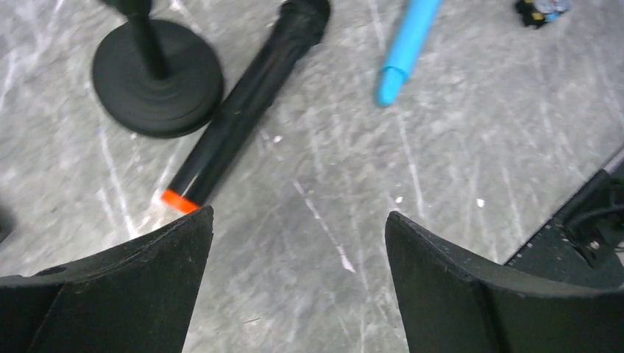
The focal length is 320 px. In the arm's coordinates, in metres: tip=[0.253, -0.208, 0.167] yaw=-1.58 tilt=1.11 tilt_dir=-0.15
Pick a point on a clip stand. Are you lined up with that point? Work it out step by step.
Clip stand: at (157, 73)
Spot straight below the gripper: (258, 229)
Offset right in the image ≈ -0.095 m
Offset up in the image ≈ 0.124 m
Image right, in the arm's axes = (cos(yaw), sin(yaw)) = (cos(-1.58), sin(-1.58)) = (-0.009, -1.000)
Image up, in the arm's axes = (-sin(yaw), cos(yaw)) = (1.000, -0.009)
Move = offset right × image right + offset up × image up = -0.095 × (-0.009, -1.000) + 0.124 × (1.000, -0.009) = (0.125, 0.094) m
New position = tip + move = (0.253, -0.208) + (0.125, 0.094) = (0.378, -0.114) m
Length of the move = √(0.125² + 0.094²) = 0.156 m
Lined up (within 0.02 m)? 0.156 ≥ 0.02, so no
